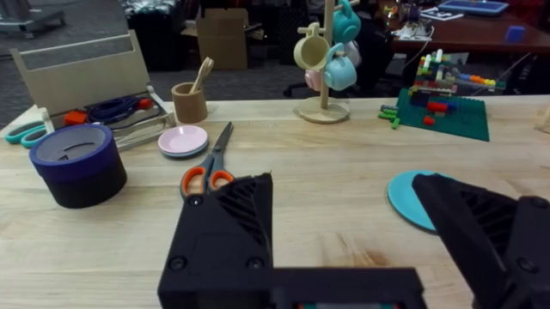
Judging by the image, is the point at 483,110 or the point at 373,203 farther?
the point at 483,110

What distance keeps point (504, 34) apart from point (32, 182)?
1.754 metres

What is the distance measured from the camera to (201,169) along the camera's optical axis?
45.9 cm

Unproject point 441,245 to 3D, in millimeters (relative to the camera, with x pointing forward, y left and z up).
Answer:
(355, -192, -100)

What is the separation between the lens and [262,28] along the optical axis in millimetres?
3243

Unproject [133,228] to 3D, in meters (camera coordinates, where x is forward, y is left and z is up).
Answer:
(0.384, 0.171, -0.087)

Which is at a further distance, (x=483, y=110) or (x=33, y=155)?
(x=483, y=110)

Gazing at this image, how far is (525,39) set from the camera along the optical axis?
4.399 feet

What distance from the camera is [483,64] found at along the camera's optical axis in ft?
9.287

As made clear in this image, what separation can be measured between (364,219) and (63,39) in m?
4.140

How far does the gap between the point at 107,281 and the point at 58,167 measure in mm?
151

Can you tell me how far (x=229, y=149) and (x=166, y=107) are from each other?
0.165 meters

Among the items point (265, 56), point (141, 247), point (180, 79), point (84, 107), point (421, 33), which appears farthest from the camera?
point (265, 56)

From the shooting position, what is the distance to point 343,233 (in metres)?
0.373

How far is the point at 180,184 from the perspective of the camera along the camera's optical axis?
0.449 metres

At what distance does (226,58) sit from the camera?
3132 mm

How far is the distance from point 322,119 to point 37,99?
498mm

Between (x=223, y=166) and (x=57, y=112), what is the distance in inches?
13.34

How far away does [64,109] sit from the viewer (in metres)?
0.566

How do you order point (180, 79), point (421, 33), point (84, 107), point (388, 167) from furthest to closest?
point (180, 79)
point (421, 33)
point (84, 107)
point (388, 167)

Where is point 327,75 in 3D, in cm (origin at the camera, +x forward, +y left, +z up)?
(52.6, -9.3, 13.7)

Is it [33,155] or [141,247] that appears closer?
[141,247]

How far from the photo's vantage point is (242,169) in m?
0.474
